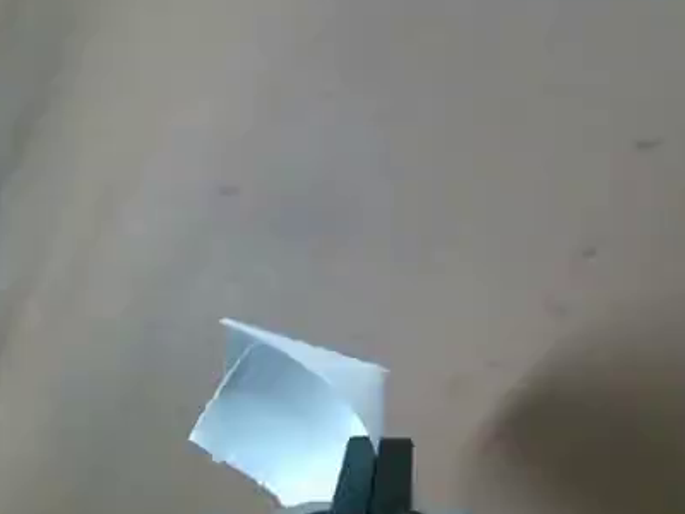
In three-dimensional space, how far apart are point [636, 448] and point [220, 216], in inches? roughly 7.2 in
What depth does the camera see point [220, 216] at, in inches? roughly 11.1 in
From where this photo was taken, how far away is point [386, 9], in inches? roughly 9.6 in
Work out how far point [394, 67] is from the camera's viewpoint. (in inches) roughly 9.4 in
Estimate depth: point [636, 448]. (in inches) roughly 7.3 in
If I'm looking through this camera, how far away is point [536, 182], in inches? roughly 8.1 in
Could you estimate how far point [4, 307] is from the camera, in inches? roughly 14.4 in
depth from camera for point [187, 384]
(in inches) roughly 11.3 in
